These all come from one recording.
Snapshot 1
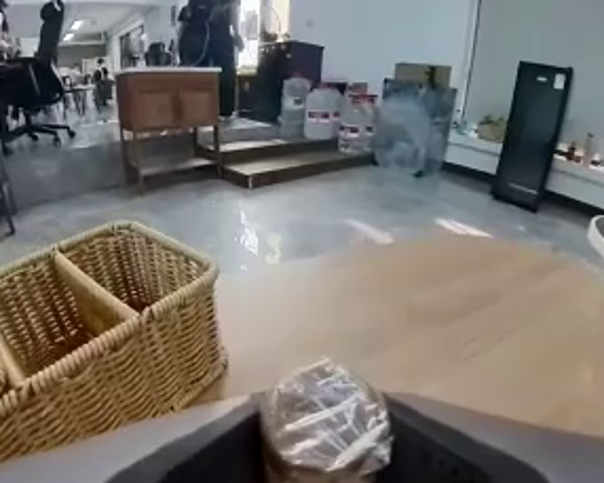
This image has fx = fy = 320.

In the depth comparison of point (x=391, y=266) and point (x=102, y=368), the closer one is point (x=102, y=368).
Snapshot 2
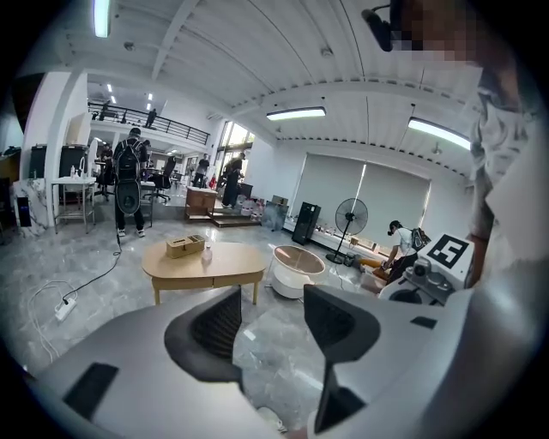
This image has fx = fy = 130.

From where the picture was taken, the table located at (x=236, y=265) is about 3.2 ft away.
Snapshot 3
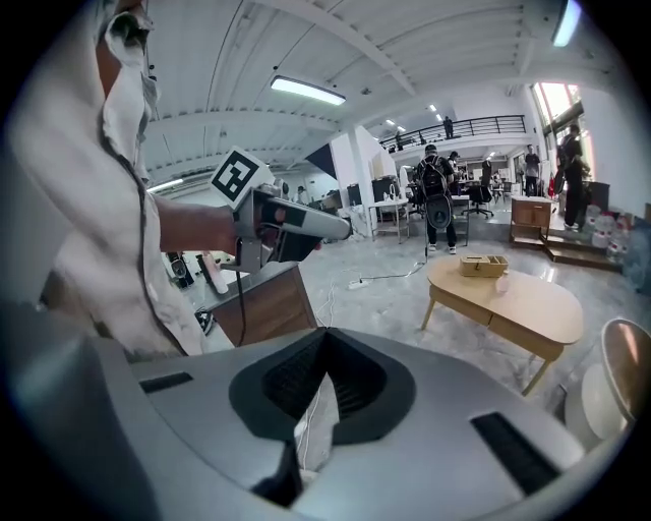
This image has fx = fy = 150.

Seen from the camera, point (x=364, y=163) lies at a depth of 10.6 ft.
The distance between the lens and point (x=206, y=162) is 9.4 ft.
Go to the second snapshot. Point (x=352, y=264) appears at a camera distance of 8.6 ft.
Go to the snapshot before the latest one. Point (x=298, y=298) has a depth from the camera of 4.5 ft.
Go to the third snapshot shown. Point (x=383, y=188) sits 10.8 ft from the camera.
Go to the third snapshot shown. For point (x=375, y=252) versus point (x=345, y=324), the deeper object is point (x=375, y=252).
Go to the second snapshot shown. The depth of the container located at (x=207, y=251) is 3.1 ft.
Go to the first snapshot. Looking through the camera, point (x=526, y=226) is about 6.0 ft away.
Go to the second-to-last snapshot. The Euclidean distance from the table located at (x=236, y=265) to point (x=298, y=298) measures 3.0 ft.
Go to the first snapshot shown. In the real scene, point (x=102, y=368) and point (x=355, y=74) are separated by 12.7 ft, point to point.
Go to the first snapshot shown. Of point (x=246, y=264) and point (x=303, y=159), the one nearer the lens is point (x=246, y=264).
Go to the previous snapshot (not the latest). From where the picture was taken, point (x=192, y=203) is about 8.3 ft away.
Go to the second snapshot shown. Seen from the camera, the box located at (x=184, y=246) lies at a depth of 2.8 ft.
